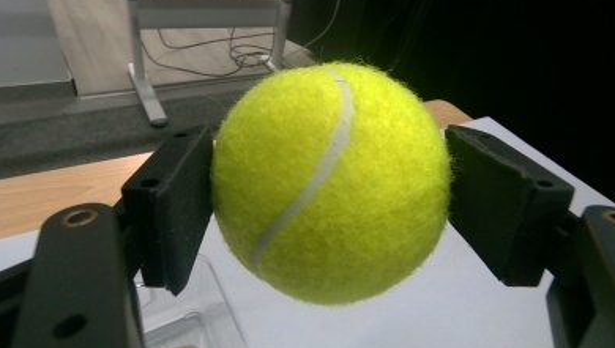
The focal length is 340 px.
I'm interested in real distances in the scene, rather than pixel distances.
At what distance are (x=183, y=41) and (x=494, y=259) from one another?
93.71 inches

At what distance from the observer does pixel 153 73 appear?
179.3 cm

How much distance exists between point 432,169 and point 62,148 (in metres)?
1.516

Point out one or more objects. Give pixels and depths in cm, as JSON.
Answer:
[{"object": "ball", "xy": [330, 181], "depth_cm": 6.9}]

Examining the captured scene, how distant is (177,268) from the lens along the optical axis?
0.081 m

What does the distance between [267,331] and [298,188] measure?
0.235m

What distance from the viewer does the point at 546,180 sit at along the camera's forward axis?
76 millimetres

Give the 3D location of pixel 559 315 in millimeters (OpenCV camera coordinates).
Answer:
(54, 30, 73)

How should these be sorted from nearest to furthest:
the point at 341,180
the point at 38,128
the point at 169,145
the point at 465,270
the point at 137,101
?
the point at 341,180 → the point at 169,145 → the point at 465,270 → the point at 38,128 → the point at 137,101

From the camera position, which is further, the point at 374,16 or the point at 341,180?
the point at 374,16

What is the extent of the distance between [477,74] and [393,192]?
4.663ft

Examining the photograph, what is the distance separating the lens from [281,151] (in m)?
0.071

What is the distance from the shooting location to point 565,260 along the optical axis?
0.075m

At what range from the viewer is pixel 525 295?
0.353m

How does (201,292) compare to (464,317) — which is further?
(464,317)

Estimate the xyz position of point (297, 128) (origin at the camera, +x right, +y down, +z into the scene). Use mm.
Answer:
(-2, -9, 71)

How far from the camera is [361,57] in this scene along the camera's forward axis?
1.786 meters

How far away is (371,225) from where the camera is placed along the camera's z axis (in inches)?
2.83
